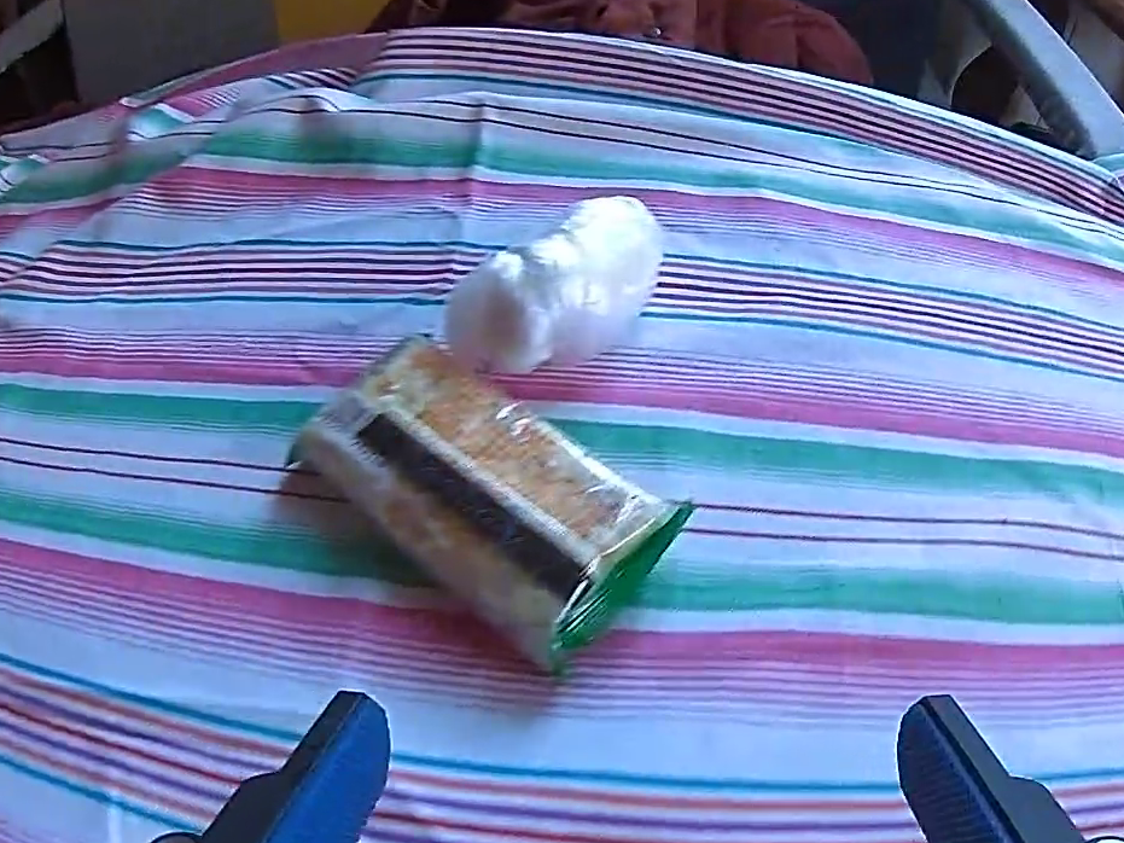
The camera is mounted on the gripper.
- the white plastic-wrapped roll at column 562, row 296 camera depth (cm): 20.4
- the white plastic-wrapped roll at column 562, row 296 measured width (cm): 3.8
